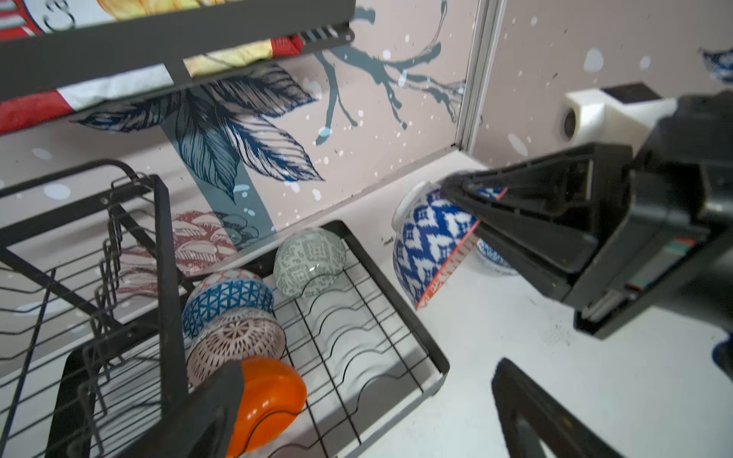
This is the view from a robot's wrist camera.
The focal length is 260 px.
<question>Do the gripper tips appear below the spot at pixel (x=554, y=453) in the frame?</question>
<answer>No</answer>
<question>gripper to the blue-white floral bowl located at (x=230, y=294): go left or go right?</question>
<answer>Left</answer>
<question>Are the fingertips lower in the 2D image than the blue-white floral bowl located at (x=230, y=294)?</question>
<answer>Yes</answer>
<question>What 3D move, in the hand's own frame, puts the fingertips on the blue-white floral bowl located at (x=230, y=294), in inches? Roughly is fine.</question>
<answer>Left: 7 in, then down: 6 in, then forward: 8 in</answer>
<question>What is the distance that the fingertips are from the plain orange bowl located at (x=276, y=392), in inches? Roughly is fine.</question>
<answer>Approx. 10 in</answer>
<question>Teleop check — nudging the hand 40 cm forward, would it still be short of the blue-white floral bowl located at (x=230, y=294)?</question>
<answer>No</answer>
